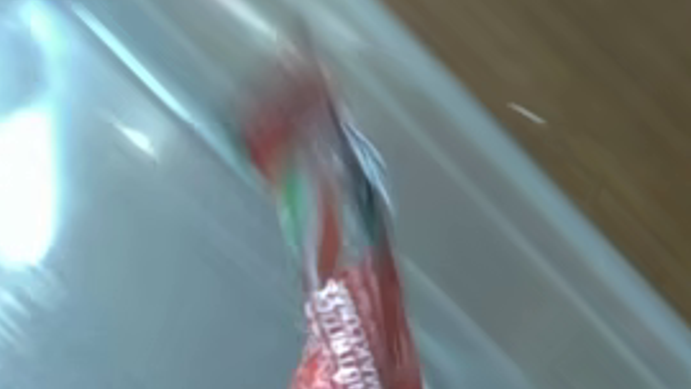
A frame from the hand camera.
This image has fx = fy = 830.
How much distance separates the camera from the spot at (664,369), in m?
roughly 0.30 m
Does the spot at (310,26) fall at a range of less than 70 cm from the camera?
yes
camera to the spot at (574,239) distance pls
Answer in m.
roughly 0.31 m
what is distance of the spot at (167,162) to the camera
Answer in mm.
roughly 270 mm
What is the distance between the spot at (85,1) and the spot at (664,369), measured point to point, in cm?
roughly 24 cm
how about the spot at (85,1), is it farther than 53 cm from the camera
no
